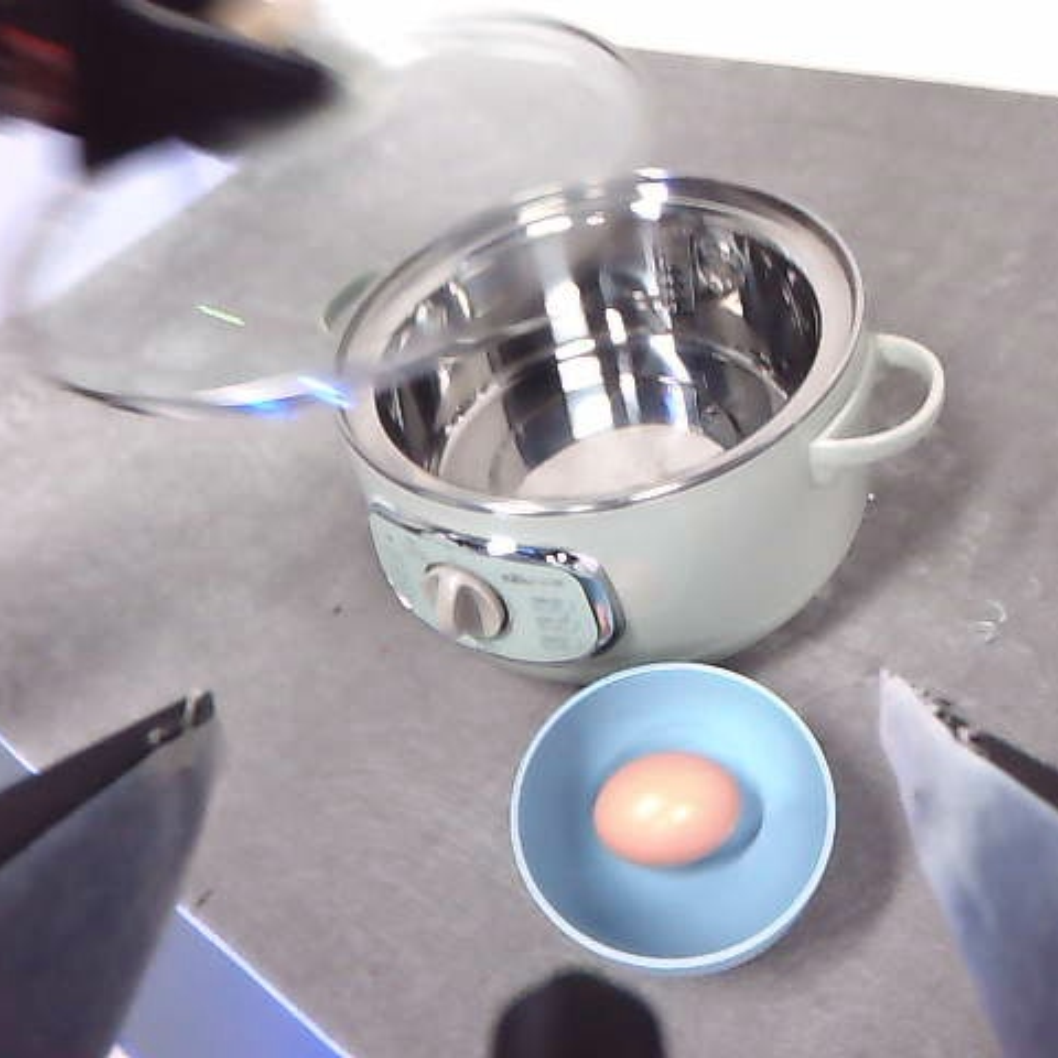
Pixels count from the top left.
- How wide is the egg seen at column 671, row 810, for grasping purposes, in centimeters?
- About 5.8 centimeters, judging by the image.
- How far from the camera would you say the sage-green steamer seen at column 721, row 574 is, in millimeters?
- Somewhere near 398 millimeters.
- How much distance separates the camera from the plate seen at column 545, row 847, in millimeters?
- Around 387 millimeters.
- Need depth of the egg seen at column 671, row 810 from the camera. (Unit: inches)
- Estimated at 15.1 inches.
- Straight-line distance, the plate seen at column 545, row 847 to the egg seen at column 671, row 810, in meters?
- Close to 0.051 meters.
